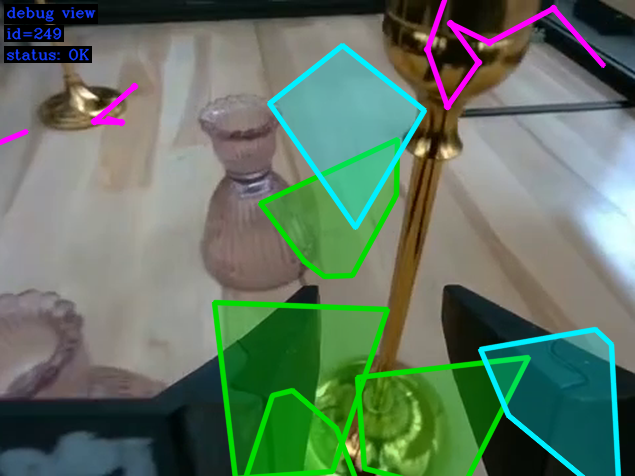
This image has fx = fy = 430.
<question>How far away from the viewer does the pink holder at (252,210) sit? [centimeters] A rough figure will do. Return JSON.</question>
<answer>{"result_cm": 23}</answer>
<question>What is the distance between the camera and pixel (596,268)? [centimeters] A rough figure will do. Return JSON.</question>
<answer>{"result_cm": 25}</answer>
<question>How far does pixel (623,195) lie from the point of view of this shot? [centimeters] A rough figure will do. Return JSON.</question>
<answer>{"result_cm": 30}</answer>
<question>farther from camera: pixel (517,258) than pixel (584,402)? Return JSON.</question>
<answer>{"result": true}</answer>
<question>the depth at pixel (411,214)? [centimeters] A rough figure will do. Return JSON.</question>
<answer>{"result_cm": 9}</answer>
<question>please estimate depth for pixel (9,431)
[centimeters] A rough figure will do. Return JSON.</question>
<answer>{"result_cm": 4}</answer>
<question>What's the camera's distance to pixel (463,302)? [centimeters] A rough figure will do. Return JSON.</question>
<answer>{"result_cm": 9}</answer>
